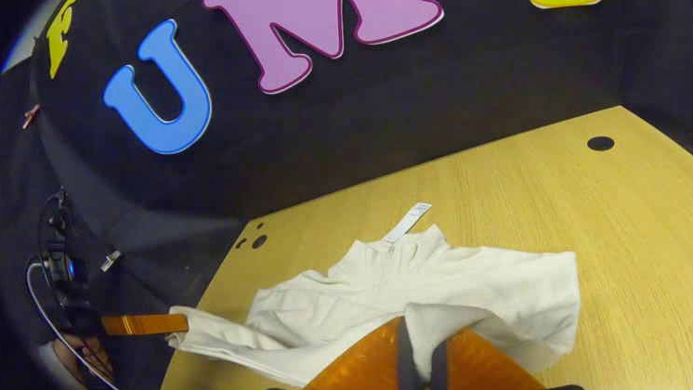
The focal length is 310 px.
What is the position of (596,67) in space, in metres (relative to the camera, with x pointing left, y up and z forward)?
(-0.454, 0.286, 0.367)

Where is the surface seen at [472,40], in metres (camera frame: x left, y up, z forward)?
(-0.183, 0.281, 0.382)

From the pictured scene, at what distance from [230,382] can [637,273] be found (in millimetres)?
681

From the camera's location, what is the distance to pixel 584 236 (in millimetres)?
318

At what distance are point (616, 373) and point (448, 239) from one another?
35.9 cm

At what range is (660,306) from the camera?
0.167m

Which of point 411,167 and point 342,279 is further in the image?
point 411,167

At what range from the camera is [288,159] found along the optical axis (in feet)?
2.126

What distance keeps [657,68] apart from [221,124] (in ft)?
3.050

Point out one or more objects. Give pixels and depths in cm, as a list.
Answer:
- wooden table (659,240): 22.4 cm
- cream zip-neck garment (473,282): 35.7 cm

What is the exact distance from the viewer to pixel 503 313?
294mm

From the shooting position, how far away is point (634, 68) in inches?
12.99

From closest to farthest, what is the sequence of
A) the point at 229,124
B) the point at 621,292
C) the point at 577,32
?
1. the point at 621,292
2. the point at 577,32
3. the point at 229,124

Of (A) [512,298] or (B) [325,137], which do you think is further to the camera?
(B) [325,137]

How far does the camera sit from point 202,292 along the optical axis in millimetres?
849

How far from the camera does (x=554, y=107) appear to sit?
477 millimetres

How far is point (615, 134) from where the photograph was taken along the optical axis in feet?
1.411

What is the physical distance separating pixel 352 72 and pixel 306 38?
0.106 metres
